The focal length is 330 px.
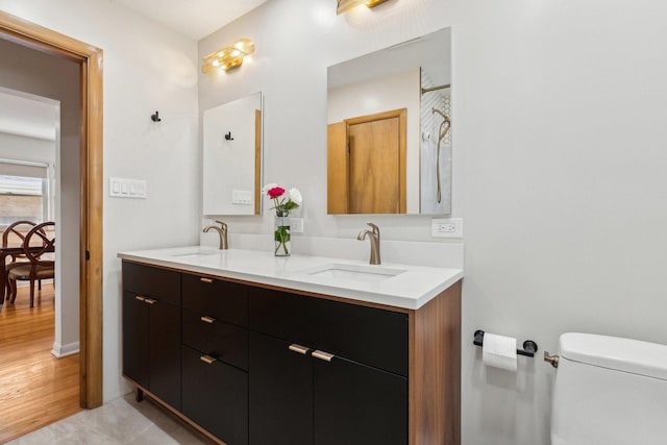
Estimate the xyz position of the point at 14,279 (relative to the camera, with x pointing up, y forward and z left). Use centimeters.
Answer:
(-67, 388, 375)

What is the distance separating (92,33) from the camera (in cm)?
192

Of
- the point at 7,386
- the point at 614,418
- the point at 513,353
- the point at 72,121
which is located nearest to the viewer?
the point at 614,418

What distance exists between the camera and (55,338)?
2.66 m

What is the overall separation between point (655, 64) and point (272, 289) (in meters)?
1.46

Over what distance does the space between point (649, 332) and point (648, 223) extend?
0.35 meters

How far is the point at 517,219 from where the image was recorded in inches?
49.8

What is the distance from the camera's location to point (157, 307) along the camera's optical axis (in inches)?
68.1

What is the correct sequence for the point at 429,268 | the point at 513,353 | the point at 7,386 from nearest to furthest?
1. the point at 513,353
2. the point at 429,268
3. the point at 7,386

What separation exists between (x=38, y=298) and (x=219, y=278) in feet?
14.7

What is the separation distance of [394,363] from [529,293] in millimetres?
656

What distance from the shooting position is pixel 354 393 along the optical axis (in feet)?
3.33

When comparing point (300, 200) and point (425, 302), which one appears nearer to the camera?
point (425, 302)

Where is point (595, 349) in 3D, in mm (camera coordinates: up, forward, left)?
(-369, 959, -761)

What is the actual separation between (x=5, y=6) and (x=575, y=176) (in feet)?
8.66

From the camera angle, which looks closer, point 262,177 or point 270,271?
point 270,271

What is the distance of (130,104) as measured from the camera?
208 cm

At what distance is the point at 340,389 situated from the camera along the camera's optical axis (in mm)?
1044

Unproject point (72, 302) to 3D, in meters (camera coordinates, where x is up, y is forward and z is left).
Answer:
(-0.64, 2.65, 2.09)

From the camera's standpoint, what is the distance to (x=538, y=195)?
1.22 metres

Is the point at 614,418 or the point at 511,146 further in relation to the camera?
the point at 511,146

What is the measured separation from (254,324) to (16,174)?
19.6ft

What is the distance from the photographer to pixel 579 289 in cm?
116
